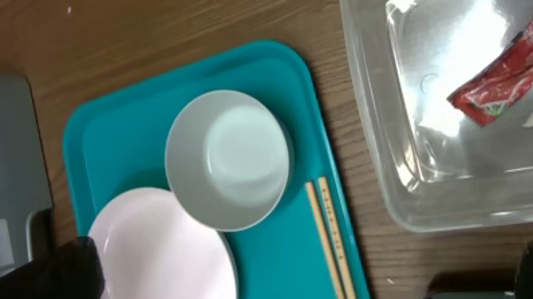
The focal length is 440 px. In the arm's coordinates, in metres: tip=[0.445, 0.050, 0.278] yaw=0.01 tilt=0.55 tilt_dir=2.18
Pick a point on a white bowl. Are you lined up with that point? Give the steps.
White bowl: at (225, 149)
Going straight down, the gripper lands at: (419, 150)
Gap right in the picture ≈ -0.180 m
Gap up in the picture ≈ -0.004 m
Picture right, in the arm's axes = (cos(yaw), sin(yaw)) = (cos(0.01), sin(0.01)) = (1.000, 0.010)
Picture up, in the arm's axes = (-sin(yaw), cos(yaw)) = (-0.010, 1.000)
Move = gap right * picture right + gap up * picture up = -0.180 * (1.000, 0.010) + (-0.004) * (-0.010, 1.000) = (-0.180, -0.006) m
New position = tip + move = (0.445, 0.050) + (-0.180, -0.006) = (0.265, 0.044) m
Length of the move = sqrt((-0.180)^2 + (-0.006)^2) = 0.180 m
Lined up (within 0.02 m)? 0.180 >= 0.02, so no
